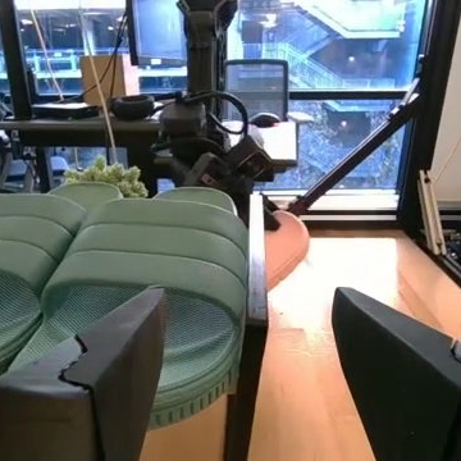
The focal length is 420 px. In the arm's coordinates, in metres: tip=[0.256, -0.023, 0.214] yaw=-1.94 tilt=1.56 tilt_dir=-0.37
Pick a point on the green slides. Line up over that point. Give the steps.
Green slides: at (59, 295)
Spot straight below the gripper: below the picture
Offset right in the picture ≈ -0.087 m
Offset up in the picture ≈ 0.085 m
Picture right, in the arm's axes = (cos(yaw), sin(yaw)) = (cos(-1.94), sin(-1.94)) = (-0.361, -0.933)
Picture up, in the arm's axes = (-sin(yaw), cos(yaw)) = (0.933, -0.361)
Move = offset right × picture right + offset up × picture up = -0.087 × (-0.361, -0.933) + 0.085 × (0.933, -0.361) = (0.111, 0.050) m
New position = tip + move = (0.256, -0.023) + (0.111, 0.050) = (0.367, 0.027) m
Length of the move = √(0.111² + 0.050²) = 0.122 m
Lined up before moving (within 0.02 m)? 0.122 ≥ 0.02, so no
